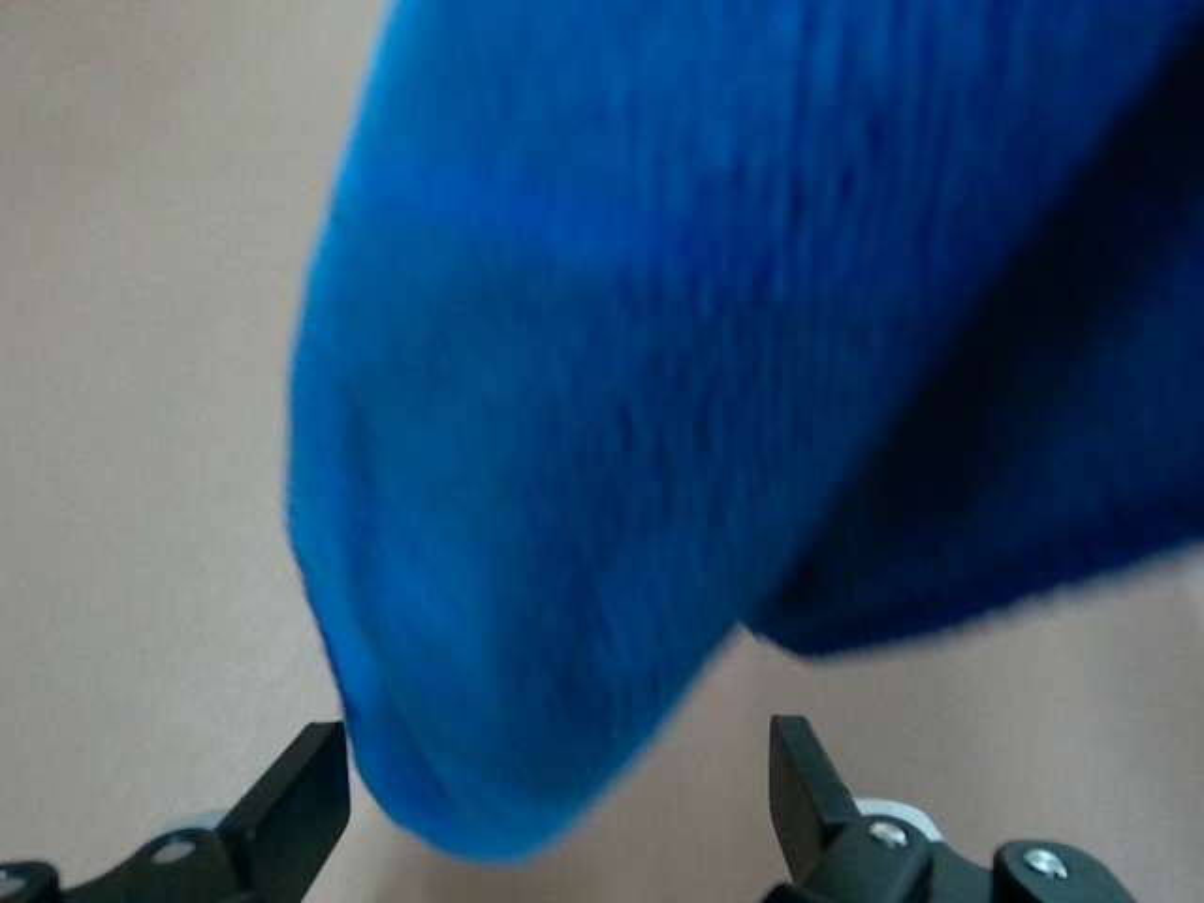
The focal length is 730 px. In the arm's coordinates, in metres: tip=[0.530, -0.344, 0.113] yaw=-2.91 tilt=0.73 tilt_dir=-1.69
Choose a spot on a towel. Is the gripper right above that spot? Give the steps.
Towel: at (779, 318)
Spot straight below the gripper: (562, 735)
Gap right in the picture ≈ 0.002 m
Gap up in the picture ≈ 0.026 m
Picture right, in the arm's axes = (cos(yaw), sin(yaw)) = (cos(-2.91), sin(-2.91)) = (-0.973, -0.230)
Picture up, in the arm's axes = (-sin(yaw), cos(yaw)) = (0.230, -0.973)
Move = gap right × picture right + gap up × picture up = 0.002 × (-0.973, -0.230) + 0.026 × (0.230, -0.973) = (0.004, -0.026) m
Target = tip + move = (0.530, -0.344) + (0.004, -0.026) = (0.534, -0.370) m
Distance to move = √(0.004² + (-0.026)²) = 0.026 m
Lined up (within 0.02 m)? 0.026 ≥ 0.02, so no
